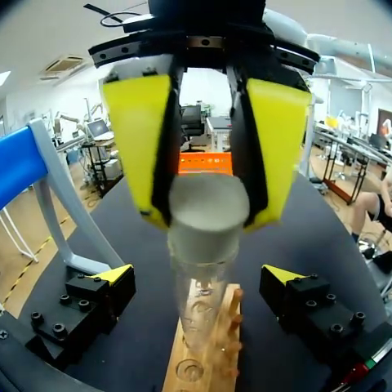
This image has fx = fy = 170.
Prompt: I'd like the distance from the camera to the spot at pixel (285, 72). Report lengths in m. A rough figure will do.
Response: 0.07 m

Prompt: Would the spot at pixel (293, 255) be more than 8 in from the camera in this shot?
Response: yes

